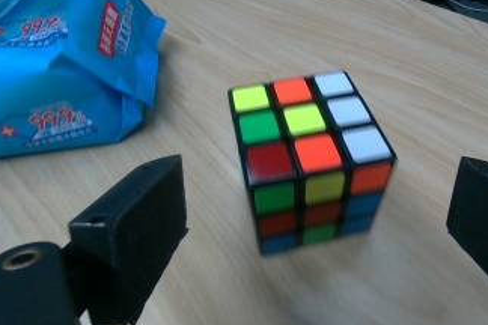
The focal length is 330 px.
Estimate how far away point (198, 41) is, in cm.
27.9
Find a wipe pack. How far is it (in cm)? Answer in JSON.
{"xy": [47, 69], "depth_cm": 15.6}
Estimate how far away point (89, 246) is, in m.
0.06
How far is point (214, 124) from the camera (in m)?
0.21
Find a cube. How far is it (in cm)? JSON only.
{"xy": [308, 155], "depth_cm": 11.7}
